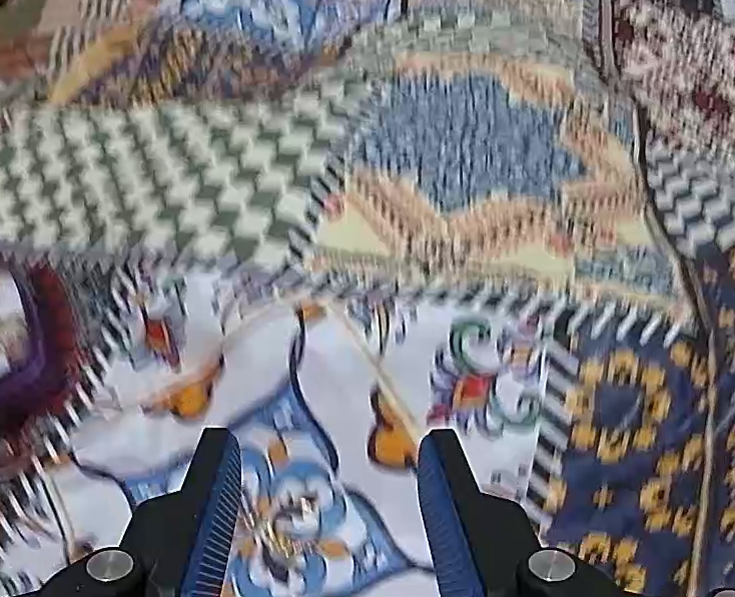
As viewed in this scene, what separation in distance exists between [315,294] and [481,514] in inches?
6.64

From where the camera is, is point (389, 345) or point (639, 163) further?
point (639, 163)

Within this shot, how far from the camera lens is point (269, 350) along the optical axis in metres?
0.240

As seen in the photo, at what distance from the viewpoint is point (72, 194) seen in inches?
12.61

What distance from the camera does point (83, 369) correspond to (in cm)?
26.6

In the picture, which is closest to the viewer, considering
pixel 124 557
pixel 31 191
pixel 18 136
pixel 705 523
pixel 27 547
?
pixel 124 557

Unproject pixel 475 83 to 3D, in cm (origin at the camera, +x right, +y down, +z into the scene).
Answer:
(6.8, -13.2, 36.5)

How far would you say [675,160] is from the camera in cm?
37.2

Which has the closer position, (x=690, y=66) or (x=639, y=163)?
(x=639, y=163)

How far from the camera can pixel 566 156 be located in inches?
12.99

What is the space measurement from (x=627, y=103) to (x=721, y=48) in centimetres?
19.0

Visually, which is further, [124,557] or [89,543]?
[89,543]

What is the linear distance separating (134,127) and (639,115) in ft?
1.119

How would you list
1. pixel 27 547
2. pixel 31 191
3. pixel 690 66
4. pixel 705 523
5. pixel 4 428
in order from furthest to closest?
pixel 690 66 → pixel 31 191 → pixel 4 428 → pixel 27 547 → pixel 705 523

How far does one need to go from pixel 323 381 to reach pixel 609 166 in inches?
8.63

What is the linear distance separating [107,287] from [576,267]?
0.712 feet

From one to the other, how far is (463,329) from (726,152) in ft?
1.013

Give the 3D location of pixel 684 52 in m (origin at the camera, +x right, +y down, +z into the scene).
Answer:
(0.292, -0.221, 0.479)

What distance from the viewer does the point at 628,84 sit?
0.449 meters

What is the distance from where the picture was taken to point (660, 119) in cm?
41.9

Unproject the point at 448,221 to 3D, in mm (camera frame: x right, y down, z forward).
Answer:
(37, -35, 279)

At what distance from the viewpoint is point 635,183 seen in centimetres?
33.9

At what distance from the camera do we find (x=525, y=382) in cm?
22.7
